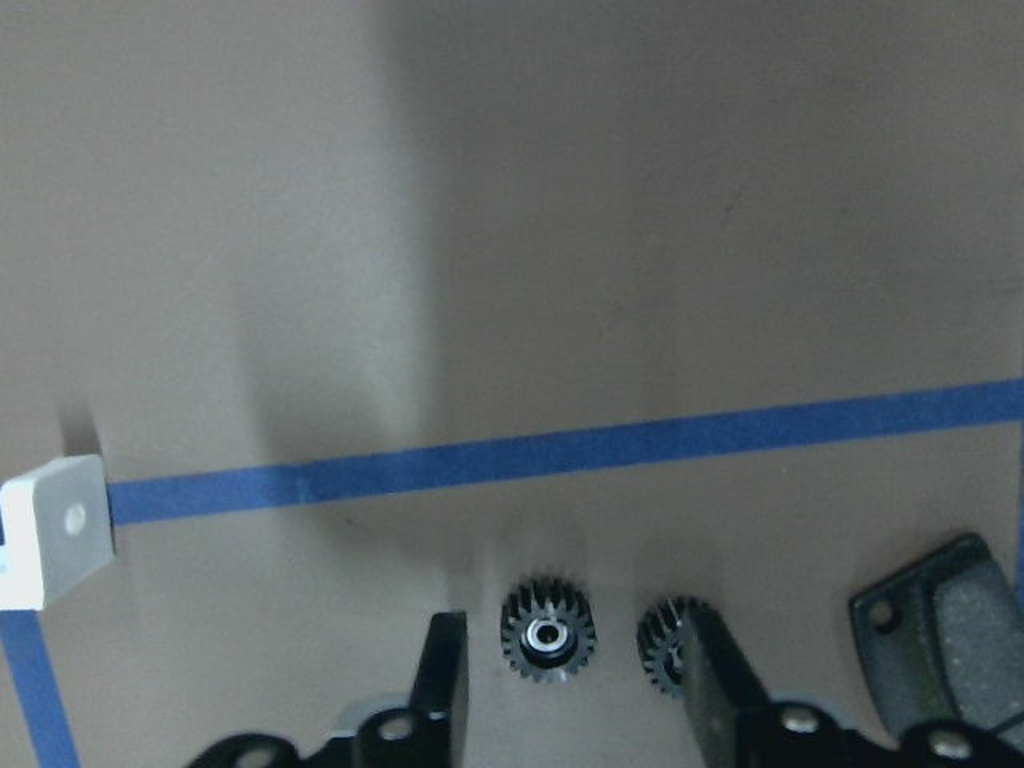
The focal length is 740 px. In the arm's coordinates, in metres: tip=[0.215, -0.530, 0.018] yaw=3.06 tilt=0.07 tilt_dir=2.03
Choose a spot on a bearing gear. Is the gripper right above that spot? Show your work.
Bearing gear: at (544, 636)
Spot straight below the gripper: (568, 628)
Error right in the image ≈ -0.005 m
Error up in the image ≈ -0.001 m
Image right, in the arm's axes = (cos(yaw), sin(yaw)) = (cos(3.06), sin(3.06)) = (-0.997, 0.082)
Image up, in the arm's axes = (-sin(yaw), cos(yaw)) = (-0.082, -0.997)
Move = error right × image right + error up × image up = -0.005 × (-0.997, 0.082) + (-0.001) × (-0.082, -0.997) = (0.005, 0.001) m
New position = tip + move = (0.215, -0.530) + (0.005, 0.001) = (0.220, -0.529) m
Distance to move = √(0.005² + 0.001²) = 0.005 m
Lined up (within 0.02 m)? 0.005 < 0.02, so yes
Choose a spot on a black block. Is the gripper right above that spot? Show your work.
Black block: at (936, 615)
Spot straight below the gripper: (568, 628)
Error right in the image ≈ 0.085 m
Error up in the image ≈ 0.001 m
Image right, in the arm's axes = (cos(yaw), sin(yaw)) = (cos(3.06), sin(3.06)) = (-0.997, 0.082)
Image up, in the arm's axes = (-sin(yaw), cos(yaw)) = (-0.082, -0.997)
Move = error right × image right + error up × image up = 0.085 × (-0.997, 0.082) + 0.001 × (-0.082, -0.997) = (-0.085, 0.006) m
New position = tip + move = (0.215, -0.530) + (-0.085, 0.006) = (0.130, -0.524) m
Distance to move = √((-0.085)² + 0.006²) = 0.085 m
Lined up (within 0.02 m)? 0.085 ≥ 0.02, so no
